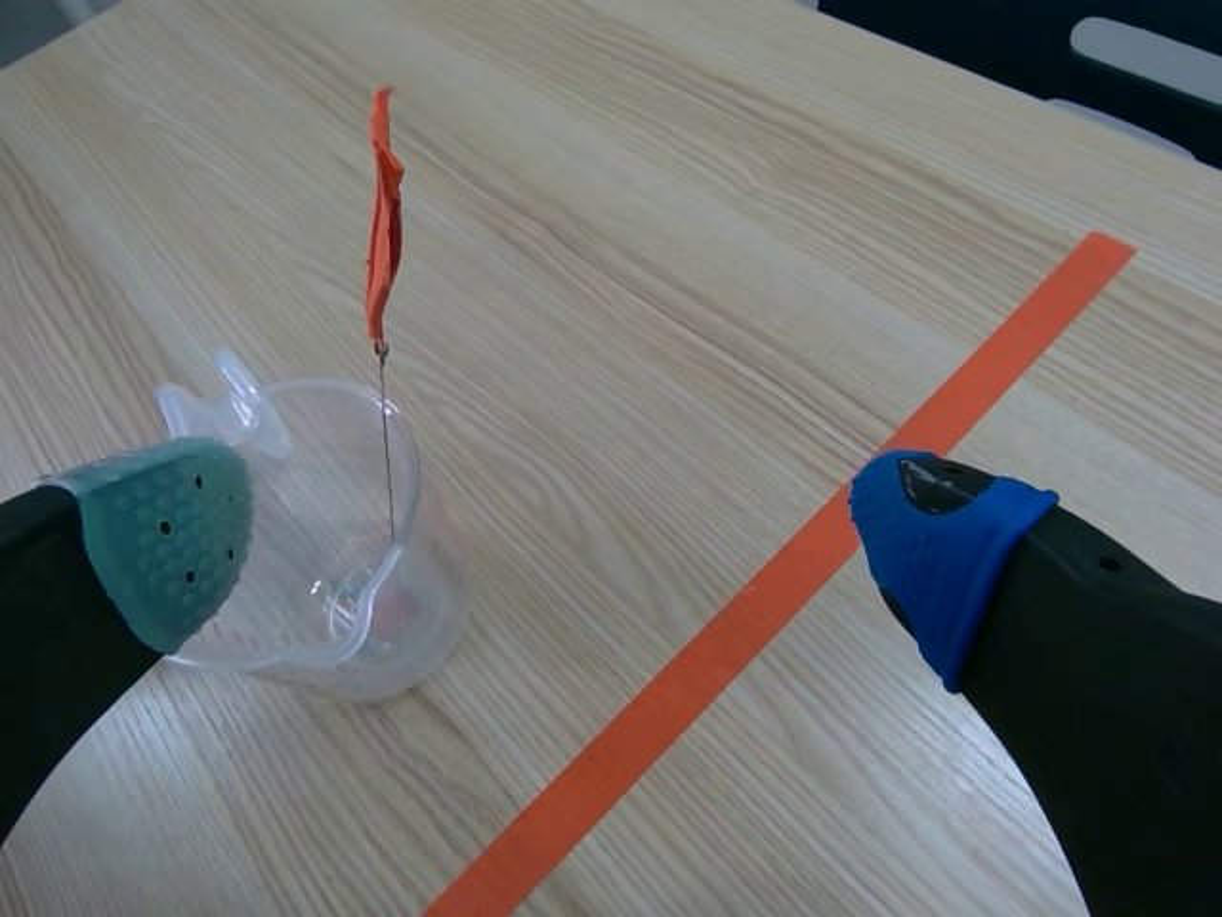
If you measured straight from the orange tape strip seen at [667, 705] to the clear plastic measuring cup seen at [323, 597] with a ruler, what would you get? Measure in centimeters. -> 15 centimetres
